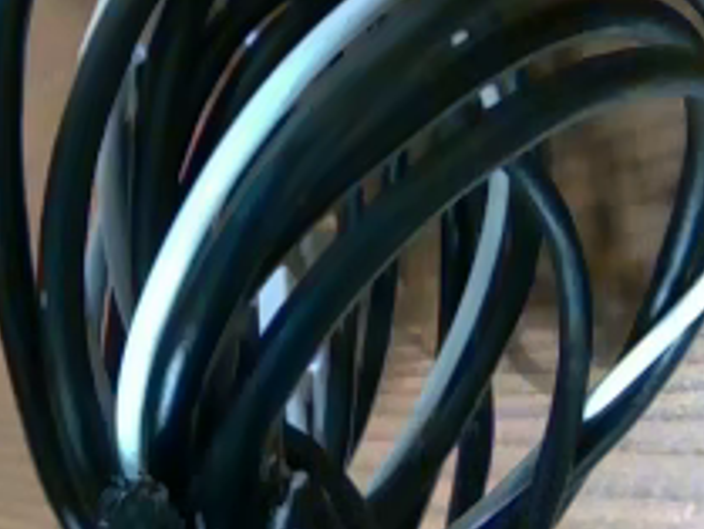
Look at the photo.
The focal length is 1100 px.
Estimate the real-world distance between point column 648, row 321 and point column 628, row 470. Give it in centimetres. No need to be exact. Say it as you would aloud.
four centimetres
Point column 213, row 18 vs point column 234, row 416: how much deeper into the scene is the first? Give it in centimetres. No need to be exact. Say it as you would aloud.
three centimetres
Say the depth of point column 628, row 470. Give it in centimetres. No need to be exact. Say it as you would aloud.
eighteen centimetres
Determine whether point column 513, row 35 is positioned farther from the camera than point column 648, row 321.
no
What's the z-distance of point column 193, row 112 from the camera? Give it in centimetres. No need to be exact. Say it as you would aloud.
twelve centimetres
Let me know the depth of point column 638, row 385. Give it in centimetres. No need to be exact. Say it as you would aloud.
fifteen centimetres
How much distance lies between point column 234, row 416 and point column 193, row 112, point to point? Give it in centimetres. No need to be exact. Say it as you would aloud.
four centimetres
